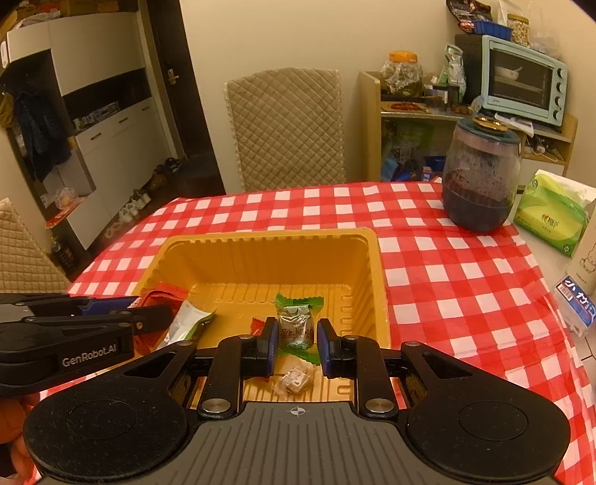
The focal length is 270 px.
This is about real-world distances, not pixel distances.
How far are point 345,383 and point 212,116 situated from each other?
1.305 m

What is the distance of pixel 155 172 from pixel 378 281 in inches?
113.28

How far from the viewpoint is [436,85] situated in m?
0.732

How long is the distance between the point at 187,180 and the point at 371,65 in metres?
2.143

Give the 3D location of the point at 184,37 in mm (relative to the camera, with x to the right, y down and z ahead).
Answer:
(-1179, -2293, 2038)

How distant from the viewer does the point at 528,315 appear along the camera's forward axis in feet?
0.814

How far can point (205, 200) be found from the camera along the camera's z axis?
546 mm

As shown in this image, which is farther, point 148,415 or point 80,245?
point 80,245

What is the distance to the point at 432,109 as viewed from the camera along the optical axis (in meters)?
0.776

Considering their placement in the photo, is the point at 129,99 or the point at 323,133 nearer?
the point at 323,133

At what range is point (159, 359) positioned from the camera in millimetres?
80

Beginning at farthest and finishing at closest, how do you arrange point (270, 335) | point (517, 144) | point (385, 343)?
point (517, 144), point (385, 343), point (270, 335)

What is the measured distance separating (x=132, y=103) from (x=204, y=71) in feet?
6.020

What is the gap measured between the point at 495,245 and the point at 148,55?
326.3 centimetres

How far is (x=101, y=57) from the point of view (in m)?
1.488

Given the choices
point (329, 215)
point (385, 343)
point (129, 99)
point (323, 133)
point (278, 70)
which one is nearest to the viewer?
point (385, 343)

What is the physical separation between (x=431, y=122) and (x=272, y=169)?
765mm

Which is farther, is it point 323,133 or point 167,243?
point 323,133

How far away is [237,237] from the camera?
0.332 m

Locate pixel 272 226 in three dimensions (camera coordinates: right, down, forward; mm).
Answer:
(-40, -51, 447)

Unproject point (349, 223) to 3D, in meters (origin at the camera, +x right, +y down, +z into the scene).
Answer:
(0.082, -0.054, 0.426)

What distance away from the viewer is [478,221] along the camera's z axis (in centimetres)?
35.3

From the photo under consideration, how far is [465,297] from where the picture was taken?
29.3 cm
